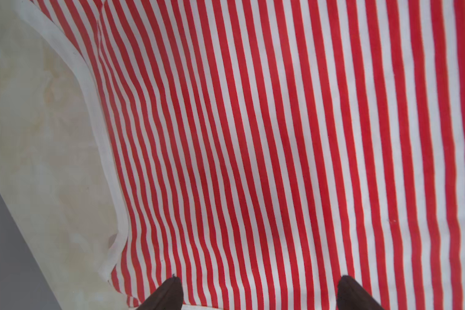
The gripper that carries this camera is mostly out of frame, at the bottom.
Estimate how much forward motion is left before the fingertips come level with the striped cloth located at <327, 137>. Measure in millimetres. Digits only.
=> 58
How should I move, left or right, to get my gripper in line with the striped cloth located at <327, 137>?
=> right
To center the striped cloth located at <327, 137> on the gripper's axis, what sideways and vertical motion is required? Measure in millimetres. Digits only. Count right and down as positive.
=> (44, -53)
